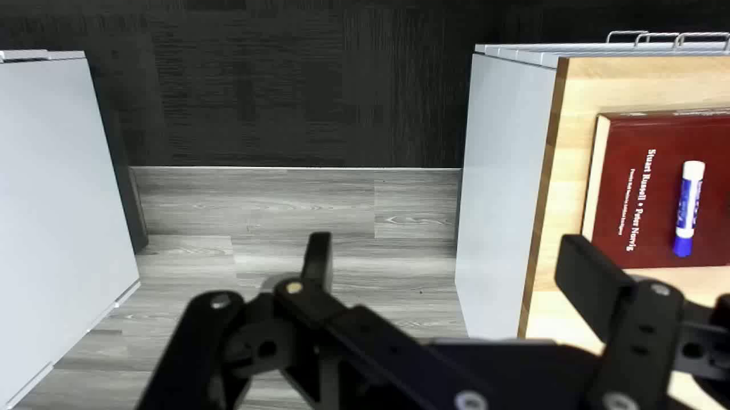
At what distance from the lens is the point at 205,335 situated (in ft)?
0.310

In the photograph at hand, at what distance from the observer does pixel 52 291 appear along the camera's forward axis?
1.163 meters

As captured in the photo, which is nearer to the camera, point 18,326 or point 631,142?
point 631,142

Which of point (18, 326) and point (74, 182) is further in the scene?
point (74, 182)

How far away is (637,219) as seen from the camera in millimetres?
522

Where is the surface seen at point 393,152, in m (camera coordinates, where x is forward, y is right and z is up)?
(1.449, 0.089, 0.186)

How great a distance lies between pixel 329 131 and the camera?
1431 mm

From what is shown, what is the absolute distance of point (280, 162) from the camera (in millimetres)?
1481

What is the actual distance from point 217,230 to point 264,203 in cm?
22.9

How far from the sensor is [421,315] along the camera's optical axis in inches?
66.20

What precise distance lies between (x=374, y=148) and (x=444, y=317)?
0.744m

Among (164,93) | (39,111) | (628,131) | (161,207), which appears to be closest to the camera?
(628,131)

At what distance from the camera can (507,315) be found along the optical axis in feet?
2.479

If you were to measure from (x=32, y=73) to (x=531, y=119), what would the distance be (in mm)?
1252

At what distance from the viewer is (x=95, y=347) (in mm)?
1847

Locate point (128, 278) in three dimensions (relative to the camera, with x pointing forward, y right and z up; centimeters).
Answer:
(150.7, -86.2, -26.1)

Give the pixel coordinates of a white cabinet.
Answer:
(51,200)

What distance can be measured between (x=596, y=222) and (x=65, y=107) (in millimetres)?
1396
